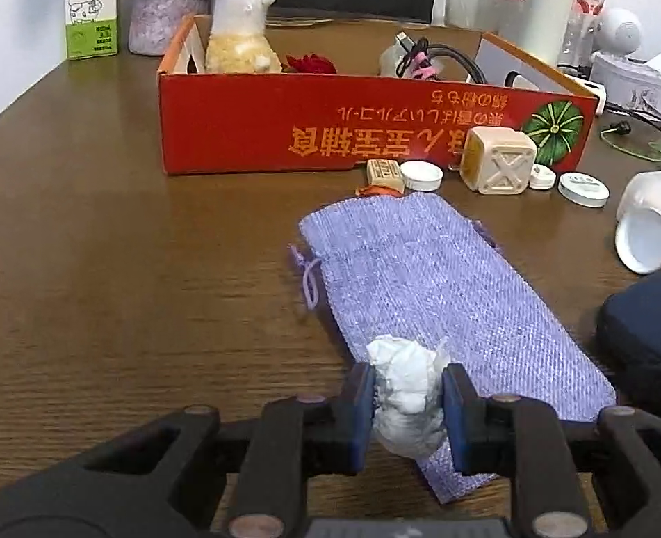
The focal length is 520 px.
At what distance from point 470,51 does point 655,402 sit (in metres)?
0.468

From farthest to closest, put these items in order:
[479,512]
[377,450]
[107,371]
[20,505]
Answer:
[107,371], [377,450], [479,512], [20,505]

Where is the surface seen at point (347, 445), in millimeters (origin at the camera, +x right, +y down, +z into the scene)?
(2, 33, 93)

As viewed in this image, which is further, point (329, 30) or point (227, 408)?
point (329, 30)

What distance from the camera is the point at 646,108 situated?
0.568 metres

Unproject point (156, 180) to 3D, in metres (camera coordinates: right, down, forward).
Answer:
(-0.119, -0.058, 0.334)

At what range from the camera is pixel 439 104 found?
1.083 ft

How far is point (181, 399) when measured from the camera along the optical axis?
197 millimetres

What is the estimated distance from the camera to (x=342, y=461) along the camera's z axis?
94 mm

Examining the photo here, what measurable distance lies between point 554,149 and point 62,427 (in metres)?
0.375

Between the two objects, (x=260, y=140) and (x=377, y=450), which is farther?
(x=260, y=140)

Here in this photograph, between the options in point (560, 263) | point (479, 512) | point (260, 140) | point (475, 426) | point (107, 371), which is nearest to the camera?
point (475, 426)

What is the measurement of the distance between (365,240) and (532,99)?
0.648ft

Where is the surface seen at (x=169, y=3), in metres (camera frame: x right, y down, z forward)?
(-0.209, -0.319, 0.559)

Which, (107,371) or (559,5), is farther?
(559,5)

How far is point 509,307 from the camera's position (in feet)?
0.730

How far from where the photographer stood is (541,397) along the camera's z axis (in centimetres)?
19.4

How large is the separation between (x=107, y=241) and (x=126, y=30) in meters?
0.486

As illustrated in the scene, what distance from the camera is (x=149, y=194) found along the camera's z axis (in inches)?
12.65

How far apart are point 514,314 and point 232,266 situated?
0.142 metres

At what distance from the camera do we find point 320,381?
0.687 feet

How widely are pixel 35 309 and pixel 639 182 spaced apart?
374 mm

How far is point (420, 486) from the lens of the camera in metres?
0.171
